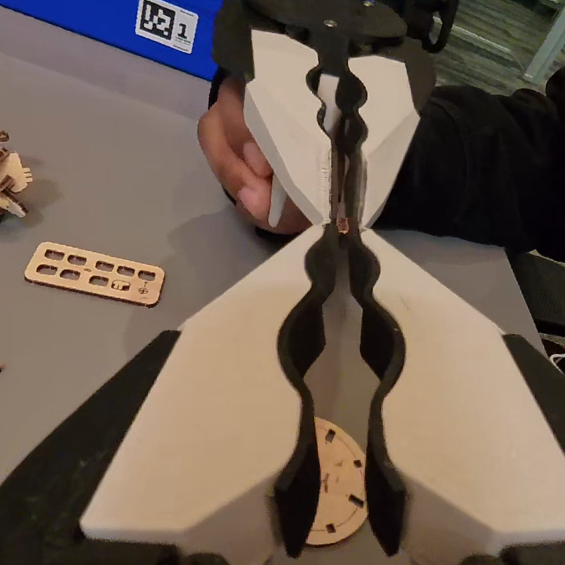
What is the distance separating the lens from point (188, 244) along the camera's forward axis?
11.35 inches

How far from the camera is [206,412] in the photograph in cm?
8.2

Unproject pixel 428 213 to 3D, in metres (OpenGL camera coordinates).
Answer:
(0.103, 0.047, -0.361)

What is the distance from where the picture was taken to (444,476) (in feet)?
0.224

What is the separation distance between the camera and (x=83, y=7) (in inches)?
15.71

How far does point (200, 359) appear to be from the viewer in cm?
9.2

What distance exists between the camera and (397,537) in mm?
75

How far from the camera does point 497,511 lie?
0.063 m

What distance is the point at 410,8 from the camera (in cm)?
177.3

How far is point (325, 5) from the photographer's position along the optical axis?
23.4 centimetres

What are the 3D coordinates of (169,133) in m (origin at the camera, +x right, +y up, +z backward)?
(-0.069, 0.095, -0.358)
